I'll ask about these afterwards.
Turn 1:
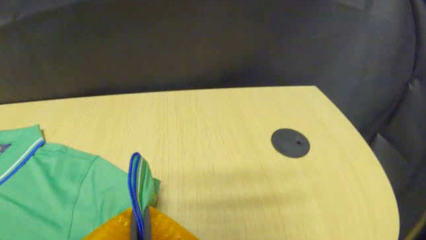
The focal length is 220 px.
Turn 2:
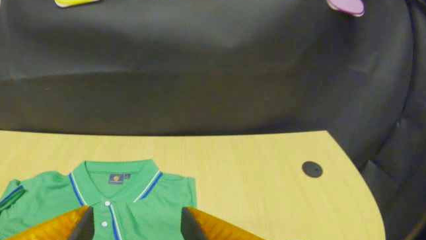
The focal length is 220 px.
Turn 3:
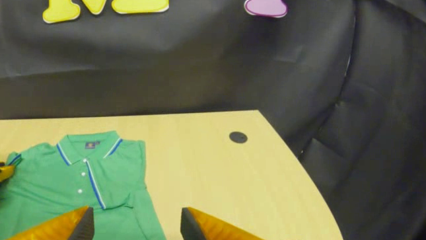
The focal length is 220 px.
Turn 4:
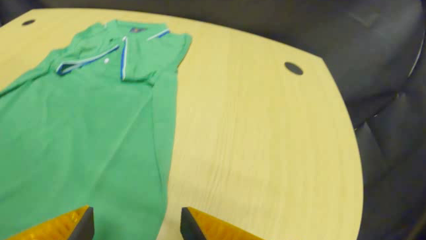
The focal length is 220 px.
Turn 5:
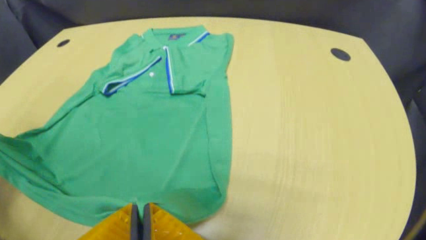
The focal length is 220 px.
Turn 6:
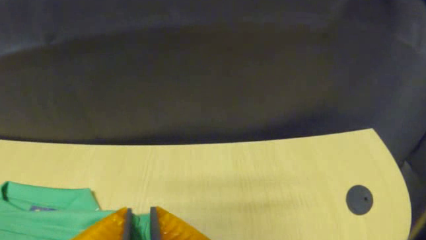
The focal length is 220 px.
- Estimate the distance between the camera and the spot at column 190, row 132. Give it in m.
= 0.295
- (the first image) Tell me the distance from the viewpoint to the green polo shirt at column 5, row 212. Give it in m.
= 0.115
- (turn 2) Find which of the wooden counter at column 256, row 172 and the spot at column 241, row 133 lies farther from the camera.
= spot at column 241, row 133
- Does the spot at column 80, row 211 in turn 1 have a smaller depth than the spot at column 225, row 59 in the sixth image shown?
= Yes
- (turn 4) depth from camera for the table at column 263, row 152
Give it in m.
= 0.309
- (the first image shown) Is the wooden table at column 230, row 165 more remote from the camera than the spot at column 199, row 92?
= No
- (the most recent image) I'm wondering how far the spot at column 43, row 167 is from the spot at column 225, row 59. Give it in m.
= 0.299
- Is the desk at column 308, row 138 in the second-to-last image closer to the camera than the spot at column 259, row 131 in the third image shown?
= Yes
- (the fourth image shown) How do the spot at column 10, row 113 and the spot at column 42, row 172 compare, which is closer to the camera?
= spot at column 42, row 172
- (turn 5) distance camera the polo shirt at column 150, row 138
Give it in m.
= 0.296
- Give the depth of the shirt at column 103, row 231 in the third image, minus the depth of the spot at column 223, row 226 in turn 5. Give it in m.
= 0.081
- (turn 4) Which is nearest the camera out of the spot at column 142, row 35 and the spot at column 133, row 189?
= spot at column 133, row 189
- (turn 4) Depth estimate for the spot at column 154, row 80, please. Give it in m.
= 0.353
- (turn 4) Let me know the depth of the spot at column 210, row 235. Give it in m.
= 0.109
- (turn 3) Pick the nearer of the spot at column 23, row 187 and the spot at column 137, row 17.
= spot at column 23, row 187
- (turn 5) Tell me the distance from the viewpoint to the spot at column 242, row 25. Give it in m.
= 0.529
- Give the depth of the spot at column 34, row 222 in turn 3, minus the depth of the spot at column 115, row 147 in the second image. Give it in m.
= -0.184
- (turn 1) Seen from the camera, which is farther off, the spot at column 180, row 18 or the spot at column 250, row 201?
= spot at column 180, row 18
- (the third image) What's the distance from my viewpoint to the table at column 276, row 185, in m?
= 0.468
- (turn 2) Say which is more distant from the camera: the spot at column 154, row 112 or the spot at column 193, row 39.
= spot at column 154, row 112
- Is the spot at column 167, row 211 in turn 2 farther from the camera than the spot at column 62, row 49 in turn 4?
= No
